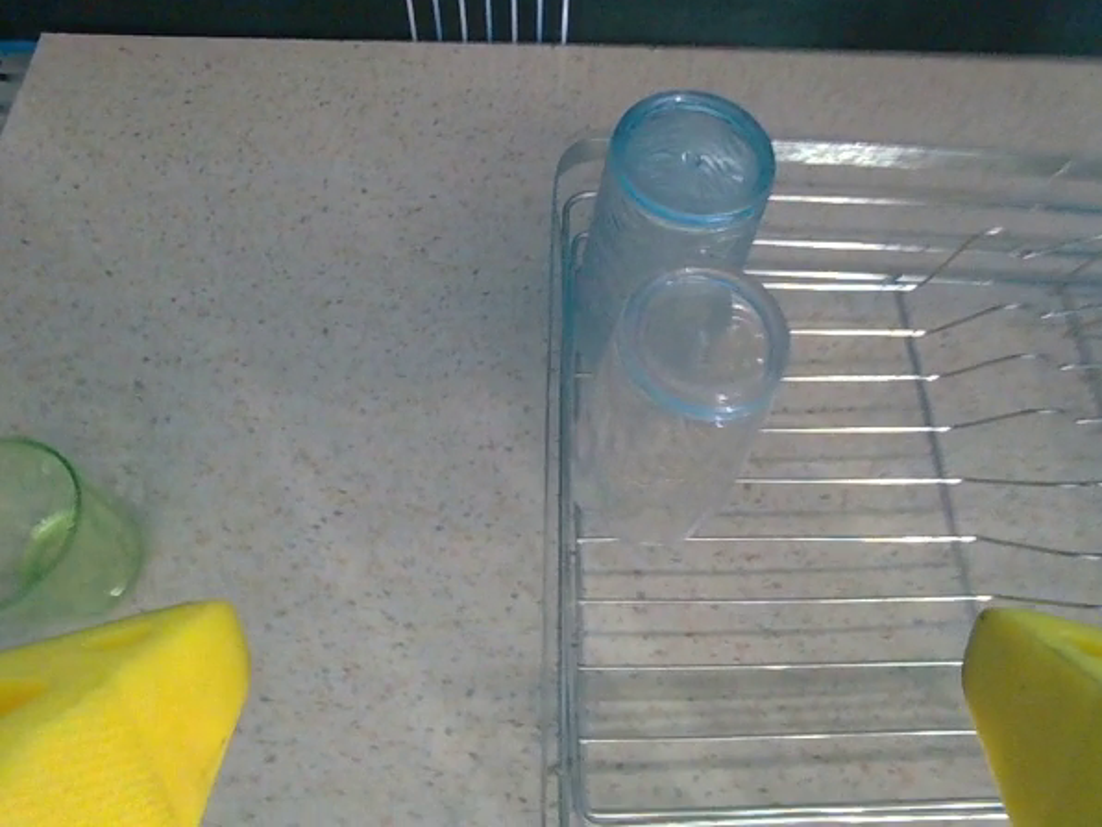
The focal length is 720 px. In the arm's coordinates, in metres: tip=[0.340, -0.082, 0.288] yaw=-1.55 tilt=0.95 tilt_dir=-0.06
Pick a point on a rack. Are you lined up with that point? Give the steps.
Rack: at (971, 446)
Where the gripper would land if lowered straight down: (540, 722)
Offset right in the image ≈ 0.245 m
Offset up in the image ≈ 0.148 m
Image right, in the arm's axes = (cos(yaw), sin(yaw)) = (cos(-1.55), sin(-1.55)) = (0.021, -1.000)
Image up, in the arm's axes = (-sin(yaw), cos(yaw)) = (1.000, 0.021)
Move = offset right * image right + offset up * image up = 0.245 * (0.021, -1.000) + 0.148 * (1.000, 0.021) = (0.153, -0.242) m
Goal = tip + move = (0.340, -0.082) + (0.153, -0.242) = (0.493, -0.324) m
Distance to move = sqrt(0.153^2 + (-0.242)^2) = 0.286 m
Lined up (within 0.02 m)? 0.286 >= 0.02, so no
